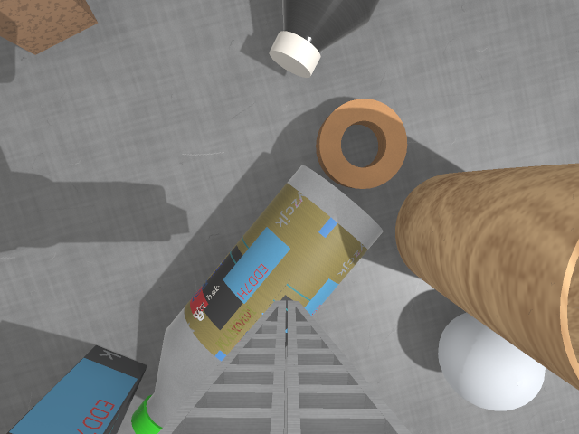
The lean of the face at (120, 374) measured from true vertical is 0°.
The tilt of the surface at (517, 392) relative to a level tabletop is 11°.
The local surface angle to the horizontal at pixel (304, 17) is 34°.
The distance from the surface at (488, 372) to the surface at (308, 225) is 149 mm.
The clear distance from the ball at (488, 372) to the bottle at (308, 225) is 87 mm.
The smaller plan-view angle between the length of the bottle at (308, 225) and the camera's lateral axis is 50°.
